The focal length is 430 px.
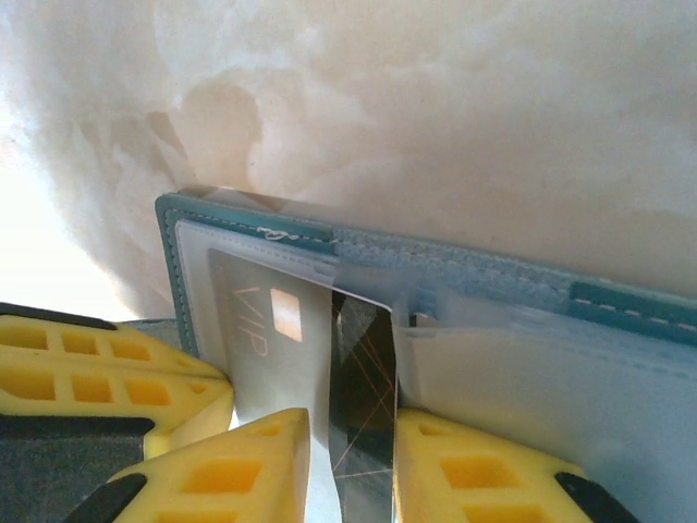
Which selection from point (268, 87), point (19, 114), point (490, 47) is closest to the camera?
point (490, 47)

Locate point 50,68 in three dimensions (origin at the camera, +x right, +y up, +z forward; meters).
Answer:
(-0.089, 0.059, 0.126)

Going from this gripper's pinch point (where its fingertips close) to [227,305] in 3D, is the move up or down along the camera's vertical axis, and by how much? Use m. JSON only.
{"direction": "up", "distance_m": 0.025}

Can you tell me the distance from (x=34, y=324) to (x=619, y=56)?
126 mm

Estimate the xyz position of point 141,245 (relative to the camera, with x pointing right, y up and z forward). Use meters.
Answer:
(-0.065, 0.006, 0.133)

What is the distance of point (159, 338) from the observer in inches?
5.25

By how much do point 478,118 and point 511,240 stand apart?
2.0 centimetres

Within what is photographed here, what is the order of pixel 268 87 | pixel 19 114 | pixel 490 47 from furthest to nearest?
pixel 19 114 > pixel 268 87 > pixel 490 47

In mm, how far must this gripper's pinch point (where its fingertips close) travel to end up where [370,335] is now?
26

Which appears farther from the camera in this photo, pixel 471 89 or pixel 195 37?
pixel 195 37

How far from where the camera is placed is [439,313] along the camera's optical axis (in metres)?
0.074

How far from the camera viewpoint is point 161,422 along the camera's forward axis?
3.53 inches

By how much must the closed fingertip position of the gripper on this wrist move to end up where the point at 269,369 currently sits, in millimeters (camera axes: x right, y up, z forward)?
(-20, 10, 11)

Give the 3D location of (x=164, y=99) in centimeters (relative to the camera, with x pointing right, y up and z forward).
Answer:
(-4.4, 4.0, 10.2)

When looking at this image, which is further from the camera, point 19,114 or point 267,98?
point 19,114

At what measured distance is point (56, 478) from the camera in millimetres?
75

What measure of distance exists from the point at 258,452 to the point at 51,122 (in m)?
0.131

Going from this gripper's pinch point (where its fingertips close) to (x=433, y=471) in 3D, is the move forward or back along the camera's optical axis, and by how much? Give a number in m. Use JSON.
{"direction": "back", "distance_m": 0.029}

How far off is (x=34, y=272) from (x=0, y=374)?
0.141 meters

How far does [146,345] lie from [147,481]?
61 mm

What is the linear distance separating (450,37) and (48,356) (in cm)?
10.1

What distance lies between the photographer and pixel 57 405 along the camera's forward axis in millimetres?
80

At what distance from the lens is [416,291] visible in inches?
2.99

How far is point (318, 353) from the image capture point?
0.091 metres

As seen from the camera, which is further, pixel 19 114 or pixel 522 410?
pixel 19 114

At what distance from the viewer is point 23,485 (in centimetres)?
7.2

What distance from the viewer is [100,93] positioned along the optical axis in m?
0.116
